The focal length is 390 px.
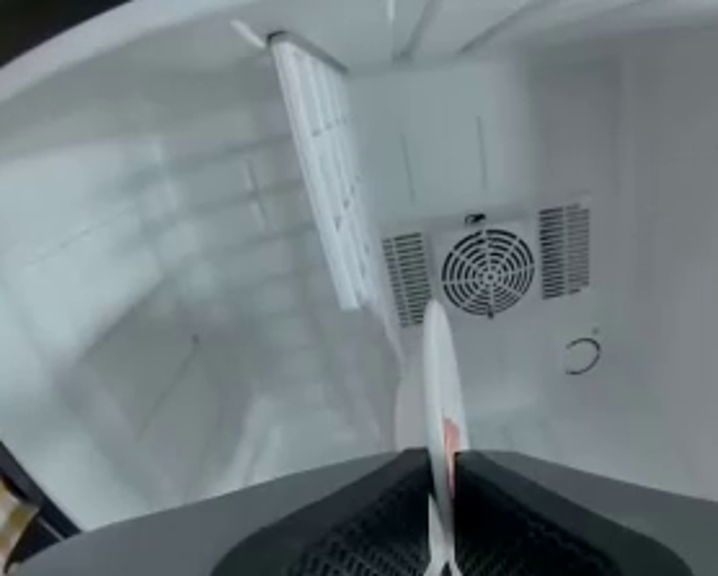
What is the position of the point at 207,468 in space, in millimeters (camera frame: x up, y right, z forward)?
(-146, -125, 304)

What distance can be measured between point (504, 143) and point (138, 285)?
11.31 inches

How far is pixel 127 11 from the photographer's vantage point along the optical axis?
72mm

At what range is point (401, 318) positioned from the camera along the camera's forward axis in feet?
1.129

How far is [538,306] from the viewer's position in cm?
33.0

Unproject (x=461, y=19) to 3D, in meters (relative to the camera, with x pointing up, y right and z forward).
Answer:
(0.095, 0.033, 0.116)

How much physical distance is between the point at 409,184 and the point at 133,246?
0.681 ft

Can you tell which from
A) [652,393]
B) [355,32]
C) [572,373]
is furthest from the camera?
[572,373]

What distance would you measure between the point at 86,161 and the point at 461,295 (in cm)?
29.2

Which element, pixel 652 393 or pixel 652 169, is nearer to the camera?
pixel 652 169

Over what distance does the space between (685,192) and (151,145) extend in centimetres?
38.6

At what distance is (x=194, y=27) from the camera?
80 mm

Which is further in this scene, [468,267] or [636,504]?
[468,267]

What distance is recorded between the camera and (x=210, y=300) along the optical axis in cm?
34.1

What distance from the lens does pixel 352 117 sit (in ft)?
0.873

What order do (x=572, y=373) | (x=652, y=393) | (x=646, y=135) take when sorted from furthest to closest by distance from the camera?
(x=572, y=373) → (x=652, y=393) → (x=646, y=135)

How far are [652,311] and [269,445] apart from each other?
0.391m

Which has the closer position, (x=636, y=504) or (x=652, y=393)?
(x=636, y=504)

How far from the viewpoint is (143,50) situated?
3.41 inches

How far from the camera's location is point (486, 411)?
1.281 feet

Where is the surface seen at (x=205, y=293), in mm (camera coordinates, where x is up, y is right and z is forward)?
(-5, -133, 337)

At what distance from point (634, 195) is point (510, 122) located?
123 millimetres

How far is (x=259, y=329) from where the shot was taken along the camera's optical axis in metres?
0.357
